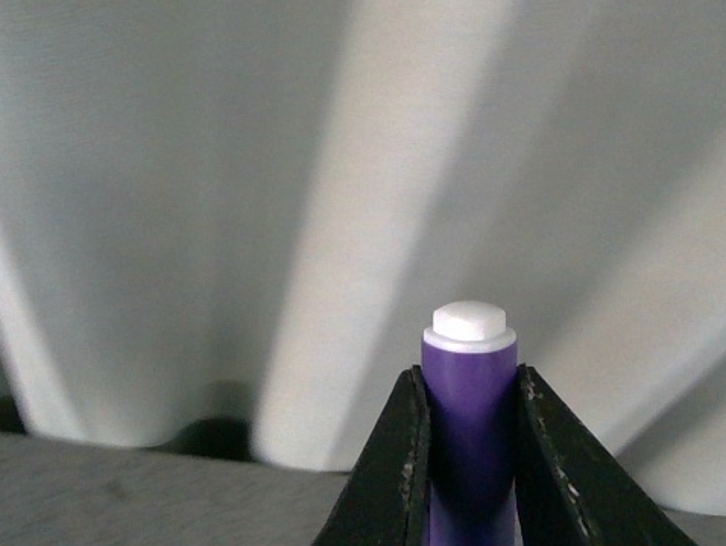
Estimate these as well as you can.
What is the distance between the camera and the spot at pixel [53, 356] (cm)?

About 29.9 centimeters

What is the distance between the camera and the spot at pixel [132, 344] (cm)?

About 32.2 centimeters

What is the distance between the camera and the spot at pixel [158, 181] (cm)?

About 25.6 centimeters

